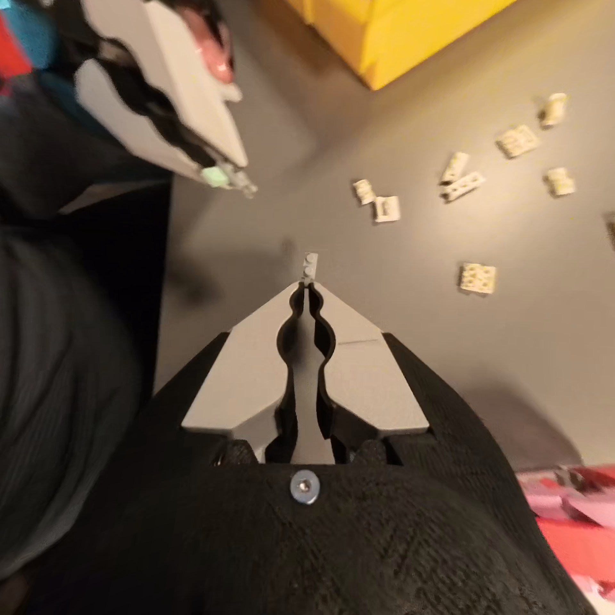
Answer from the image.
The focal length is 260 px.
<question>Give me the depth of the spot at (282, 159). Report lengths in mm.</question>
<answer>195 mm</answer>
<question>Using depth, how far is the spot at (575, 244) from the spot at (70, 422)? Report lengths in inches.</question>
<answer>14.5 in</answer>
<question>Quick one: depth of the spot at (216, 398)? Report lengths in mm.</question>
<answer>72 mm</answer>
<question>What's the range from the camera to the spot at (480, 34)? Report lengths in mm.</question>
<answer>191 mm</answer>
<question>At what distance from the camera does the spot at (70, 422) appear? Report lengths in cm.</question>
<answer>19.8 cm</answer>
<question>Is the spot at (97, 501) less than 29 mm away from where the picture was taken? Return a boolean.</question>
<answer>false</answer>
